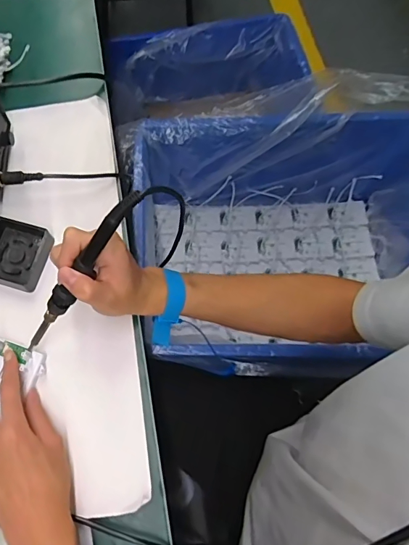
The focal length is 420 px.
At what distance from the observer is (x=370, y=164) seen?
0.873m

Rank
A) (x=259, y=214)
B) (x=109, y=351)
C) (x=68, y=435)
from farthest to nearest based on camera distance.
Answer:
(x=259, y=214)
(x=109, y=351)
(x=68, y=435)

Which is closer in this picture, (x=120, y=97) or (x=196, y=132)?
(x=196, y=132)

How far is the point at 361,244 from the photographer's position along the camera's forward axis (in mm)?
965

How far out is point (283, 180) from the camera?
2.935ft

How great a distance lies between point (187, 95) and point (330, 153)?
664 mm

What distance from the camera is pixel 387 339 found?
0.433m

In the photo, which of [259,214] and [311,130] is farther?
[259,214]

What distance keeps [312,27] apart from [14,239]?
153.0 cm

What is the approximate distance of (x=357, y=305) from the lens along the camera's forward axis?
45.5 centimetres

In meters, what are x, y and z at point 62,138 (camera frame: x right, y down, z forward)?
(-0.185, -0.173, 0.505)

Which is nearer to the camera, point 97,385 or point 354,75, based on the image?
point 97,385

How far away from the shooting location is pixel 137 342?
1.423 ft

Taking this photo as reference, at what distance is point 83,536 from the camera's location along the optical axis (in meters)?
0.370

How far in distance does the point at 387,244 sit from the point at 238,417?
43.6cm

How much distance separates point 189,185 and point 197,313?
442 mm

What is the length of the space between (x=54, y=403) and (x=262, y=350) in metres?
0.314

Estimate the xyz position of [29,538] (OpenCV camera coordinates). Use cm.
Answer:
(-14.3, 21.4, 32.0)

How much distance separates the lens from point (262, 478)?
0.467 m

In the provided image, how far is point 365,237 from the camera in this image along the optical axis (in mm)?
970

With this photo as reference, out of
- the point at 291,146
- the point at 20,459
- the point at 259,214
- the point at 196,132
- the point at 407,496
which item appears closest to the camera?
the point at 407,496

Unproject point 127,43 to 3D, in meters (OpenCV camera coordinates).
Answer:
(-0.216, -0.610, 1.082)

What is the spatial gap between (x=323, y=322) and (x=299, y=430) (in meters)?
0.160
